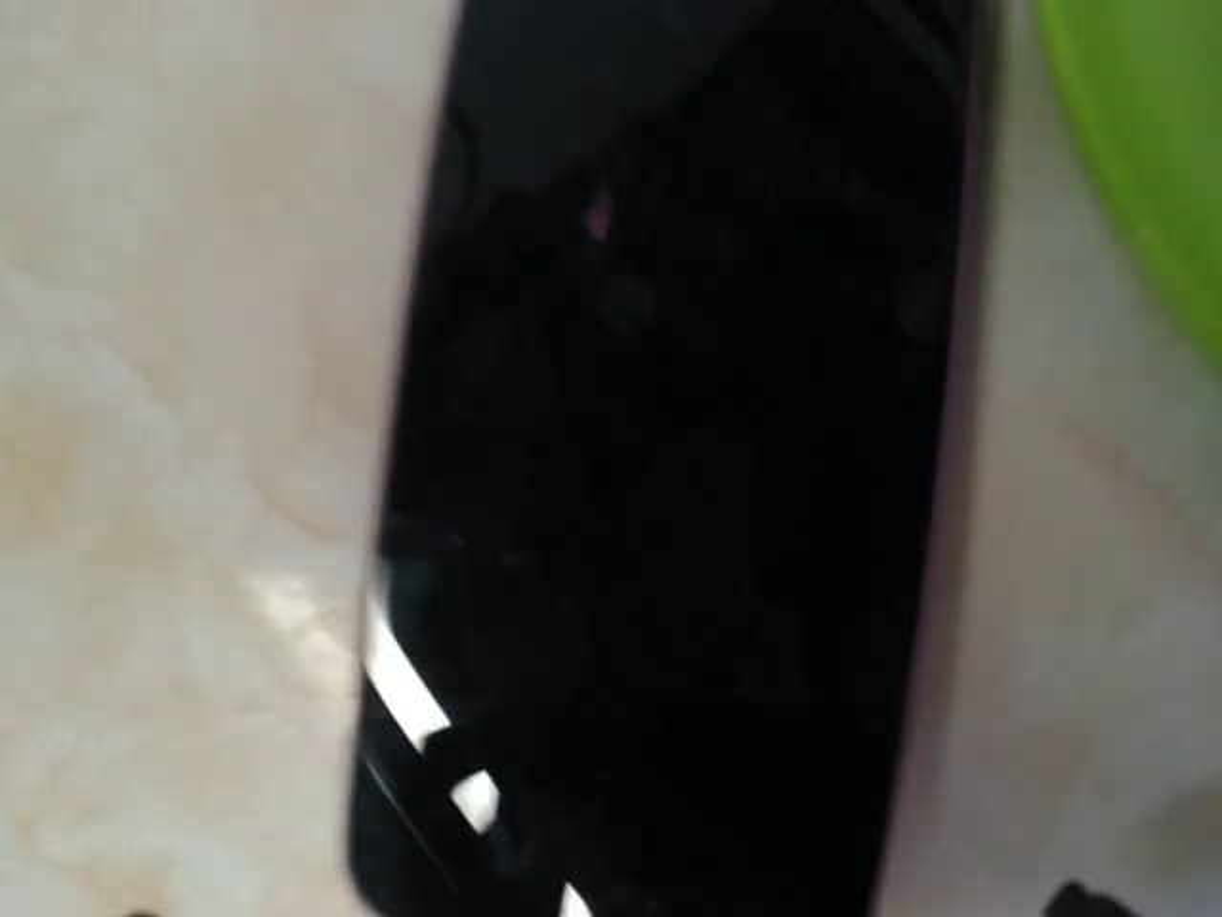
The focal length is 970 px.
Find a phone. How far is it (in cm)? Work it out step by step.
Location: (646, 583)
Endpoints: (396, 430), (931, 484)
Span in the image = sqrt((931 - 396)^2 + (484 - 430)^2) = 538 px
True span ≈ 6.8 cm
Depth = focal length * true span / span in the image = 970 * 6.8 / 538 = 12.3 cm
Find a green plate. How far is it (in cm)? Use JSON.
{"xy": [1135, 62], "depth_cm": 10.7}
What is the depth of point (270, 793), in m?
0.134
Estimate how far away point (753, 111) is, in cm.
11.8
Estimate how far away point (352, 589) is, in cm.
13.3
